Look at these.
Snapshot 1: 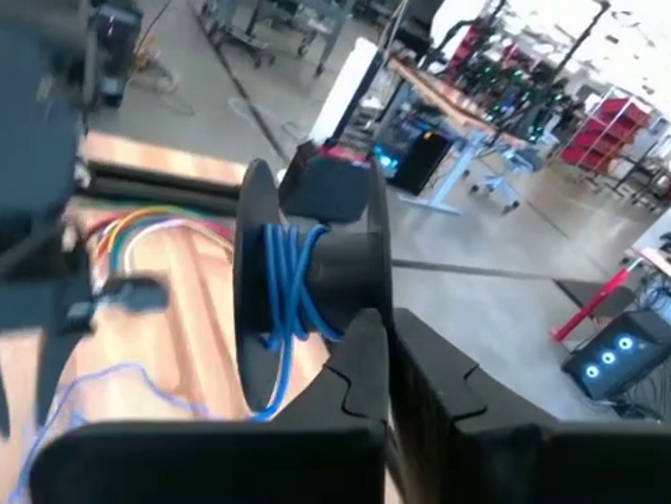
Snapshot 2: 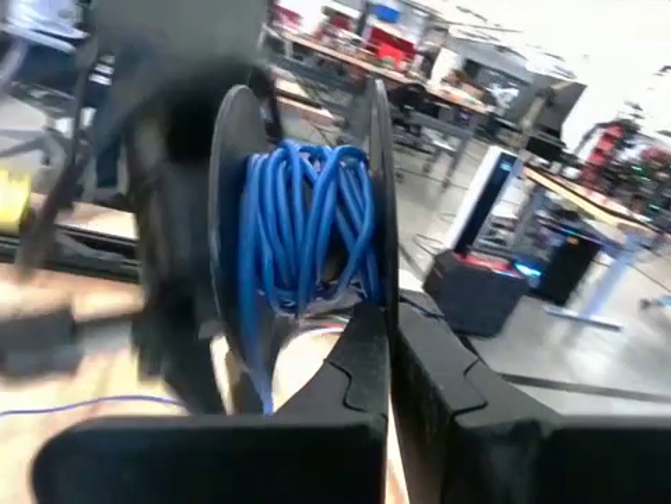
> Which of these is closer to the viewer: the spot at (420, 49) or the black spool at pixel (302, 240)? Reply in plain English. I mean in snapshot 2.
Going with the black spool at pixel (302, 240).
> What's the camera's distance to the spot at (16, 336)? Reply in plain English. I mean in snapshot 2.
Close to 0.6 ft.
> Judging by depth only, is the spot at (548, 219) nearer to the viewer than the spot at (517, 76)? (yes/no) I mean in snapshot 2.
yes
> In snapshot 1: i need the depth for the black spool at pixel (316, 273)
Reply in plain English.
It's 0.4 ft away.
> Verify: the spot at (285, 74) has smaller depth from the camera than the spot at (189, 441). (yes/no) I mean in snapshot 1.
no
